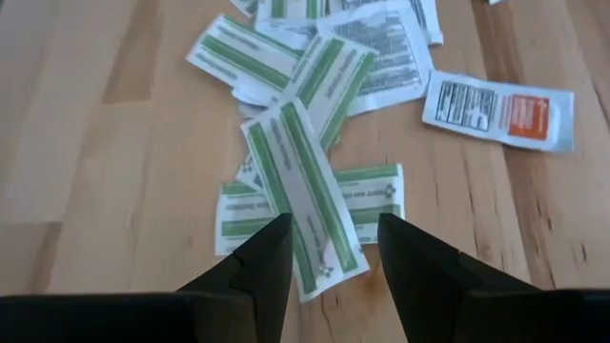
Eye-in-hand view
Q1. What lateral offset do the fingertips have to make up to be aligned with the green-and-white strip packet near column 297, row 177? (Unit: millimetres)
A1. left 16

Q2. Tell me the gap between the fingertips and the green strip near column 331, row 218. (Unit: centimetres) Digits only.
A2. 2.9

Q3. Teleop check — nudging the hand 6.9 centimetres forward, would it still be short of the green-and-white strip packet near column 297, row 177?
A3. No

